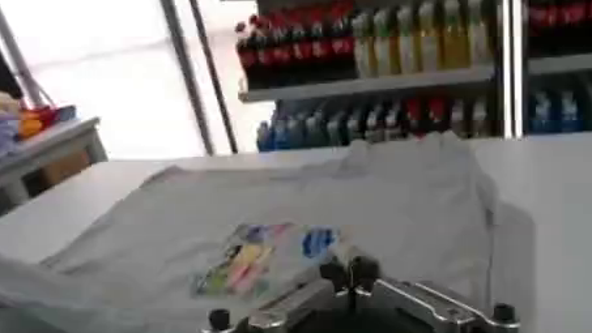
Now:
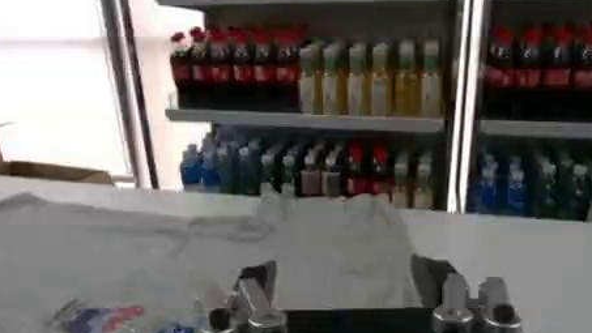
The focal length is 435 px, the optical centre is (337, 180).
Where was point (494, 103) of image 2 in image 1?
[540, 44]
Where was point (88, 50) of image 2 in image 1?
[156, 51]
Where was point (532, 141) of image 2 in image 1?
[582, 74]
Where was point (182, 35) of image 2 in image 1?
[244, 25]
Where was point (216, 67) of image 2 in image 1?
[278, 49]
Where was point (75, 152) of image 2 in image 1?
[156, 145]
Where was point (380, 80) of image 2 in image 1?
[429, 37]
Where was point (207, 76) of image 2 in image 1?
[270, 58]
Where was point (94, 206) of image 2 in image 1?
[224, 169]
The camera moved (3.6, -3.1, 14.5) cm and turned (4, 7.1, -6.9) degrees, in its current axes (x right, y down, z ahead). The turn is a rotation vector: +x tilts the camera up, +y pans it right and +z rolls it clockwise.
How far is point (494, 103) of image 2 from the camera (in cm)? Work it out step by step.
Match in image 1: (540, 44)
Lens distortion: small
Without the rotation = (540, 44) rotated by (-4, -7.1, 6.9) degrees = (487, 103)
Disparity in x = 487 - 494 = -7 px, too small to triangulate
Depth by eye ~ 120.4 cm
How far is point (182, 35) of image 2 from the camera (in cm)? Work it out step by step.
Match in image 1: (244, 25)
Lens distortion: small
Without the rotation = (244, 25) rotated by (-4, -7.1, 6.9) degrees = (207, 41)
Disparity in x = 207 - 182 = 25 px
Pixels from centre = 207 - 337 = -130 px
Depth = (focal length * move right - pixels from centre * move ahead) / disparity = (435 * 3.6 - (-130) * 14.5) / 25 = (1566 - (-1885)) / 25 = 3451 / 25 = 138.0 cm
